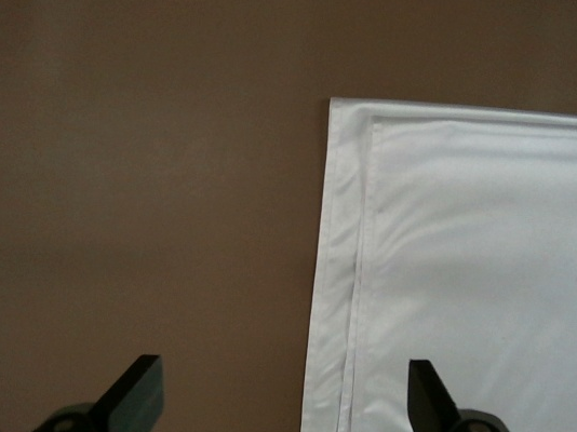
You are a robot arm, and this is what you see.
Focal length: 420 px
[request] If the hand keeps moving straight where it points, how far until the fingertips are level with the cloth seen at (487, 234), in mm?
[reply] 284 millimetres from the fingertips.
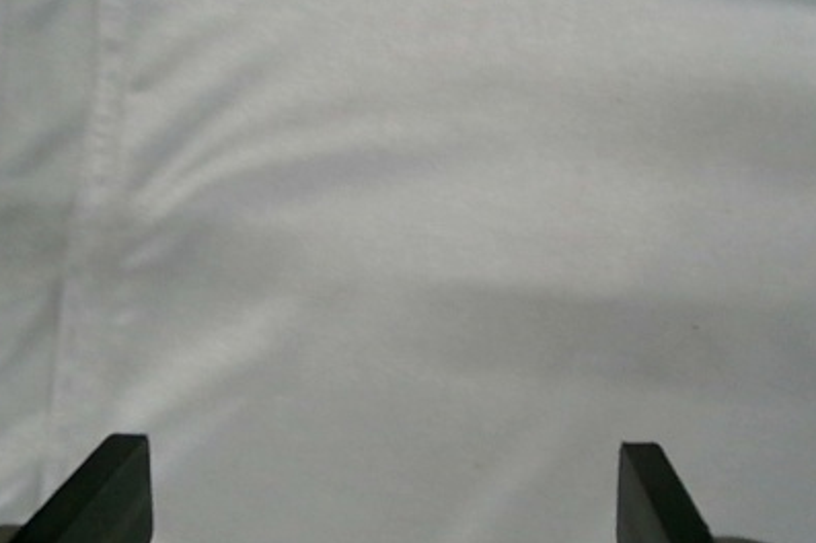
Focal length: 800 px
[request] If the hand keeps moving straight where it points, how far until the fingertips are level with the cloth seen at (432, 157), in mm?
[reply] 142 millimetres from the fingertips.
